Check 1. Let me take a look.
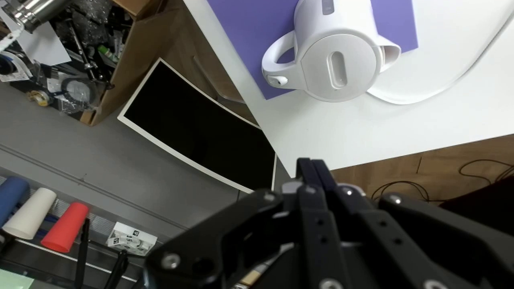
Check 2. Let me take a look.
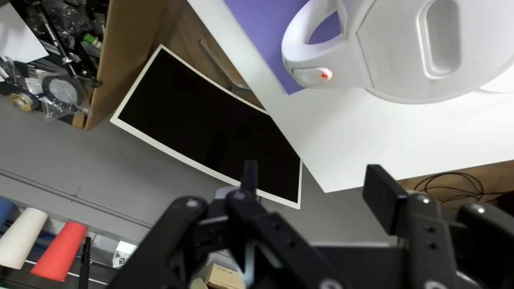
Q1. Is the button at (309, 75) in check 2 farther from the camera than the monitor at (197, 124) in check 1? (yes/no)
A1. No.

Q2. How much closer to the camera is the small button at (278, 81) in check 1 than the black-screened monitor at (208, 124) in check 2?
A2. 26.3 inches.

